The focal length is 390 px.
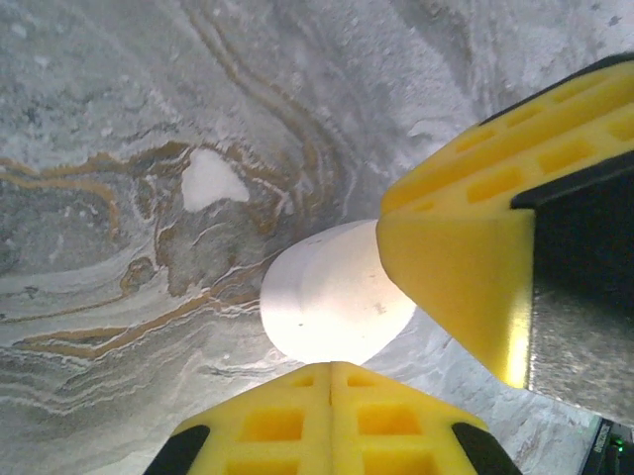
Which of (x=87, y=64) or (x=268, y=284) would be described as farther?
(x=268, y=284)

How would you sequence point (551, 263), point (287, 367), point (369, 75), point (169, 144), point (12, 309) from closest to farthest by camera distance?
point (551, 263) < point (12, 309) < point (169, 144) < point (287, 367) < point (369, 75)

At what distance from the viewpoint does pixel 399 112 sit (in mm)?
184

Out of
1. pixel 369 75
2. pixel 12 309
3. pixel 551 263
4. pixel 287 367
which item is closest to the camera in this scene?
pixel 551 263

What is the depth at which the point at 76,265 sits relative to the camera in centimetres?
9.0

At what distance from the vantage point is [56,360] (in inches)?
3.38

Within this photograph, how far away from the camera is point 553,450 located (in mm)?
294

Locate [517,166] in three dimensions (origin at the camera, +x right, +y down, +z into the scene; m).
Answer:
(0.035, -0.013, 0.070)

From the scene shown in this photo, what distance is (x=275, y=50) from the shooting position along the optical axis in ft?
0.44

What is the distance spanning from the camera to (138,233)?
0.10 metres

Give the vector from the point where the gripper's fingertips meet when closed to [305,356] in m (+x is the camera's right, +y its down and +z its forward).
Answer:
(-0.006, 0.000, 0.022)

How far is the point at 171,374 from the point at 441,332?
0.452ft

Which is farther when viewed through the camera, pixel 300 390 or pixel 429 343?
pixel 429 343

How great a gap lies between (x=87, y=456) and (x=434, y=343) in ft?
0.49

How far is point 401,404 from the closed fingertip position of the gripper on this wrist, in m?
0.03

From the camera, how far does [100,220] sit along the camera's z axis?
9.4cm

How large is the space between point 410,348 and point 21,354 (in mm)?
144

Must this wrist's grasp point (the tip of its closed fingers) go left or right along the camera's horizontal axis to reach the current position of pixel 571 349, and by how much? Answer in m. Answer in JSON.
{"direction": "right", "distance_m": 0.039}

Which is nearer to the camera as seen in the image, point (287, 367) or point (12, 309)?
point (12, 309)

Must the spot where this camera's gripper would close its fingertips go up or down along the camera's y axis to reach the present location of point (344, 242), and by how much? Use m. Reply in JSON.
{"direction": "up", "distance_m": 0.034}

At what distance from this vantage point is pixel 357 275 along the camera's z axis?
0.12m

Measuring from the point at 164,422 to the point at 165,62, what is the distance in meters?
0.10

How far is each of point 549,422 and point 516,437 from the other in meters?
0.06

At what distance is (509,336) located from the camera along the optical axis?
0.212 ft

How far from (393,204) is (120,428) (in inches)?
3.43

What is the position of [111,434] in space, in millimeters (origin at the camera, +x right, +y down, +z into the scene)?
(-50, 47, 92)

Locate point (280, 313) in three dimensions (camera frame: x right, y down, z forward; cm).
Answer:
(-1.2, 2.2, 11.2)
